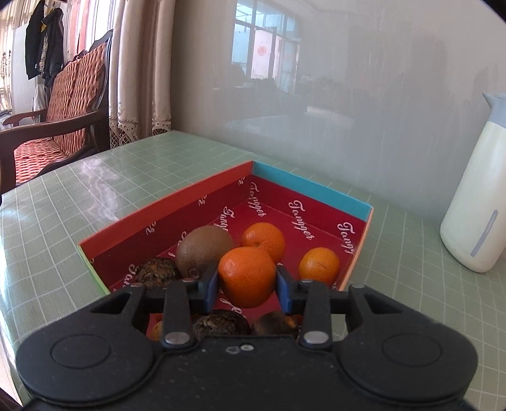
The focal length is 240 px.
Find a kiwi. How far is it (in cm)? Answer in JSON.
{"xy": [204, 250], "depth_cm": 18.2}
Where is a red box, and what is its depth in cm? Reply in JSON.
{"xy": [177, 205], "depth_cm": 23.0}
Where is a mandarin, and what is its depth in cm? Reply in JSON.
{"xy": [247, 277], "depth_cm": 11.2}
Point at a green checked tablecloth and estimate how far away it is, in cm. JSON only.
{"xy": [63, 221], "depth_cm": 24.8}
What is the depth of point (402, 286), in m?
0.214
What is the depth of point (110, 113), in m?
0.590
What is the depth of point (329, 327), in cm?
6.1
